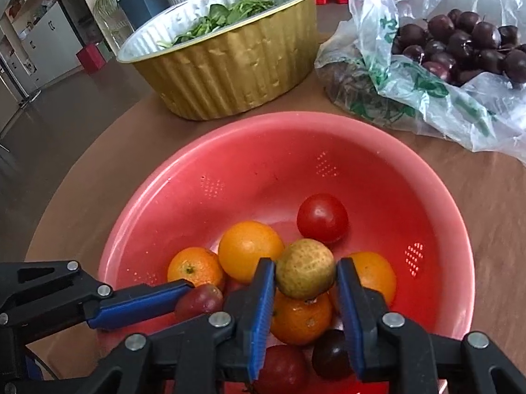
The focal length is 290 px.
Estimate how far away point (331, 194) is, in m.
0.18
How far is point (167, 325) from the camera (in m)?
0.14
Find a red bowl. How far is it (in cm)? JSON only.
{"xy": [253, 169], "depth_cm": 18.8}
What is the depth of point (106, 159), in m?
0.29
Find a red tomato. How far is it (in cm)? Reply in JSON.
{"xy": [323, 215], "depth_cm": 16.2}
